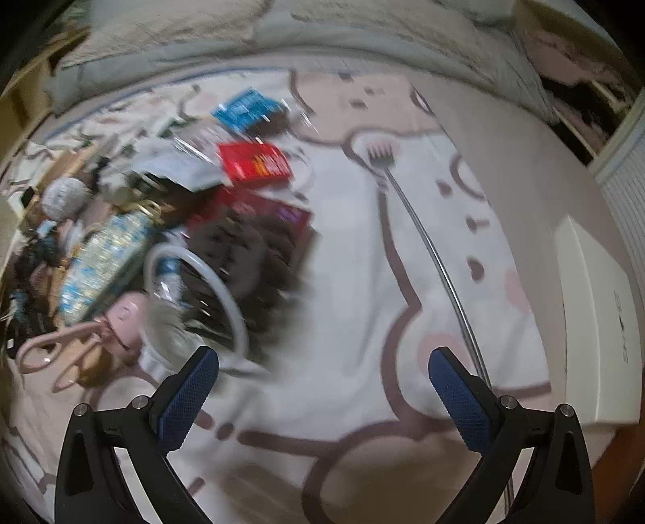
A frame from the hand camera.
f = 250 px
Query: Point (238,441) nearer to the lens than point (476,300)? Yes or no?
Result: yes
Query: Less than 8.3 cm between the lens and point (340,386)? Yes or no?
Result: no
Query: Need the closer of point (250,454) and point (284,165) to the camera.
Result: point (250,454)
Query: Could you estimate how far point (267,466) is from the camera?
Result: 11.8 cm
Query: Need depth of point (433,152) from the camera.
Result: 26.2 cm
